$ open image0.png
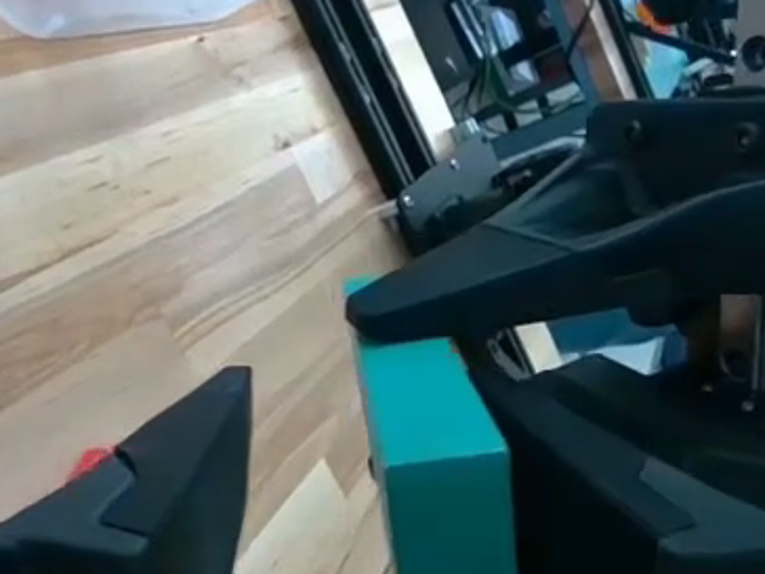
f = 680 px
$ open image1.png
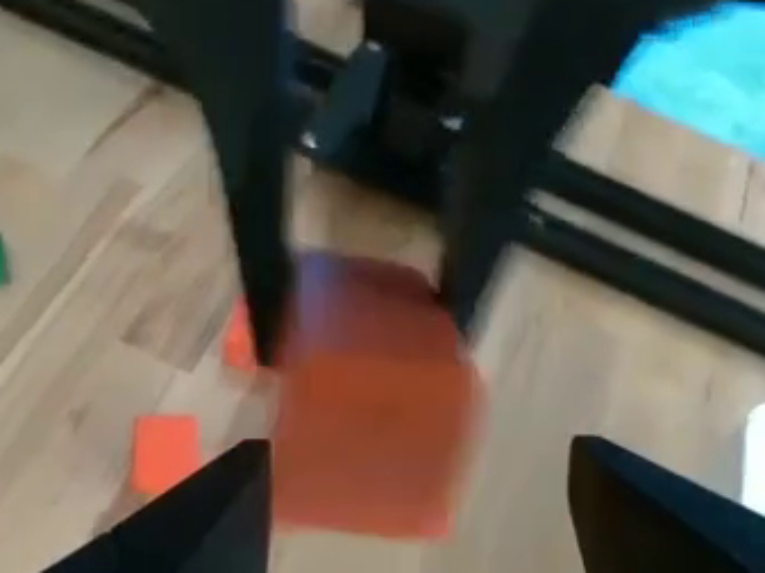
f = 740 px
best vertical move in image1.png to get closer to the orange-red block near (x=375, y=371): up
